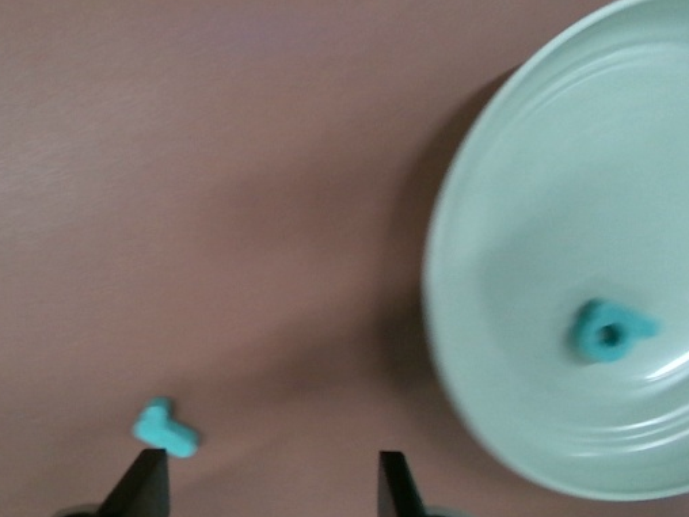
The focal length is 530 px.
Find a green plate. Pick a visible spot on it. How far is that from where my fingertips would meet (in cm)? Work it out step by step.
Where the fingertips would meet: at (276, 475), depth ~ 16.4 cm
Green plate: at (593, 186), depth ~ 20.9 cm
Ahead = object depth - fingertip depth = 20.9 - 16.4 = 4.5 cm
Right of the fingertips ~ 12.4 cm
Down from the fingertips ~ -9.9 cm
Distance = sqrt(ahead**2 + right**2 + down**2) = sqrt(4.5**2 + 12.4**2 + (-9.9)**2) = 16.5 cm
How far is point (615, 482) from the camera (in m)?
0.227
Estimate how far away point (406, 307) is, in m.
0.218
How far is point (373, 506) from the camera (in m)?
0.239
